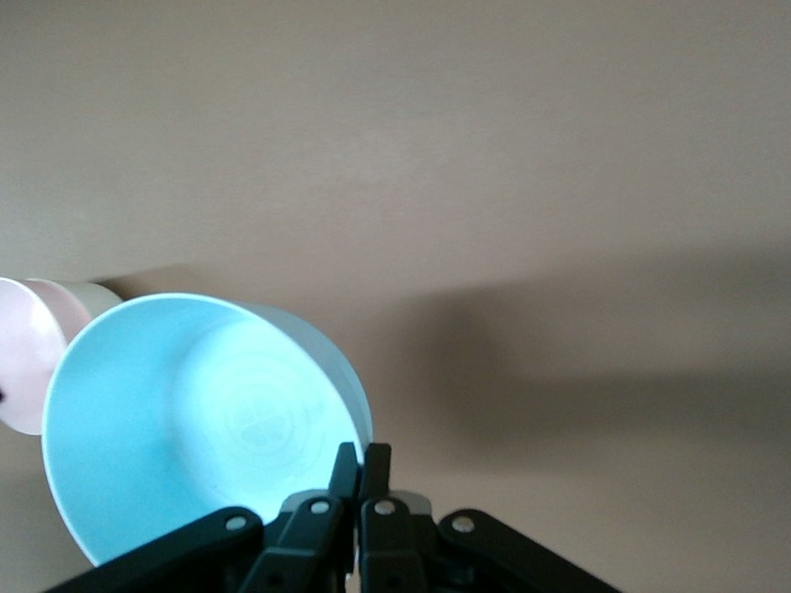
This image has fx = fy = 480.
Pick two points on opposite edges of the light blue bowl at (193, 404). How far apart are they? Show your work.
Physical size ≈ 10.8 cm
Edges: (43, 450), (352, 372)
Apparent size = √((352 - 43)² + (450 - 372)²) = 319 px
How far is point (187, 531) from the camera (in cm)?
10.7
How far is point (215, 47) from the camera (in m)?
0.32
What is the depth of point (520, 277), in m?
0.28
